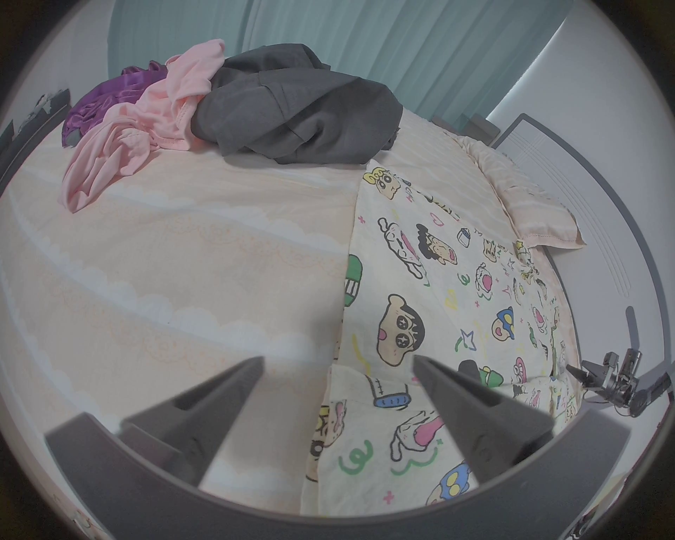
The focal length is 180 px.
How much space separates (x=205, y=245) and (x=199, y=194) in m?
0.051

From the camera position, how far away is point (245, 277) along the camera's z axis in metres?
0.105

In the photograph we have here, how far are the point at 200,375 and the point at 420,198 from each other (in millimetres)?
265

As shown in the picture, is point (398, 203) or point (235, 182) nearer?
point (235, 182)

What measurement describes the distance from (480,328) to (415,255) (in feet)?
0.337

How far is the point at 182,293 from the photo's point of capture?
0.284 feet

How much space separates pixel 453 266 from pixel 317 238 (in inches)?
5.82

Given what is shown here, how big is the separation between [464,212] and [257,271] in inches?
12.77

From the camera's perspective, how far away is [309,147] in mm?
154

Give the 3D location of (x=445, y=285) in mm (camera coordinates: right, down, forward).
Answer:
(102, 15, 155)

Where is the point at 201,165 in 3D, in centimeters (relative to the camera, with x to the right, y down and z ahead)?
(-12.4, -9.6, 12.9)

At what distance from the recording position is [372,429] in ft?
0.265

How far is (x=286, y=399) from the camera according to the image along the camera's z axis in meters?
0.082

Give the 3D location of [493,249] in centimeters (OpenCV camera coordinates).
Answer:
(25.4, -3.3, 23.8)

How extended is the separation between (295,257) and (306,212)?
0.138 ft

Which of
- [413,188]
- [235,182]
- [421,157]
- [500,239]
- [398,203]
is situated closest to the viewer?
[235,182]

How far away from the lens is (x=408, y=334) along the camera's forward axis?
0.116 metres

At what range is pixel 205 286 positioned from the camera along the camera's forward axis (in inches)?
3.68

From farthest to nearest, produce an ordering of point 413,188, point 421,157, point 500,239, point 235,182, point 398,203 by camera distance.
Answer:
point 421,157 > point 500,239 > point 413,188 > point 398,203 > point 235,182

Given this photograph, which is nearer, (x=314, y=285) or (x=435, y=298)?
(x=314, y=285)

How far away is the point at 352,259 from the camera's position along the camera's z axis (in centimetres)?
13.1

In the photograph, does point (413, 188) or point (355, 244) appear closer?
point (355, 244)

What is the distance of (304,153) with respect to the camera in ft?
0.520
